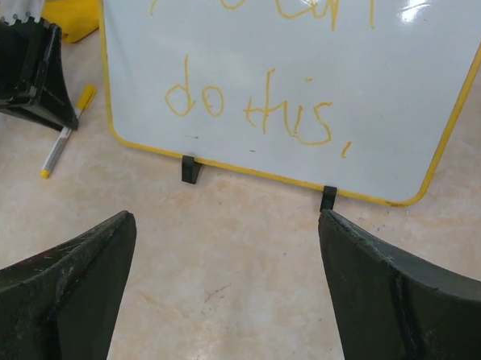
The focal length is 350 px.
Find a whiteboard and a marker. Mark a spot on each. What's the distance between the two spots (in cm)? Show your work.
Whiteboard: at (290, 76), depth ≈ 32.3 cm
Marker: at (89, 90), depth ≈ 47.1 cm
Offset in the image plane ≈ 24.9 cm
Depth offset = 47.1 - 32.3 = 14.8 cm
Straight-line distance = √(offset in the image plane² + depth offset²) = √(24.9² + 14.8²) = 29.0 cm
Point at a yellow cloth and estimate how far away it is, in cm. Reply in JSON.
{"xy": [71, 13], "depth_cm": 51.3}
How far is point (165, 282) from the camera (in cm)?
36.3
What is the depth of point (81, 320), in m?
0.096
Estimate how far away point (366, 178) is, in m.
0.347
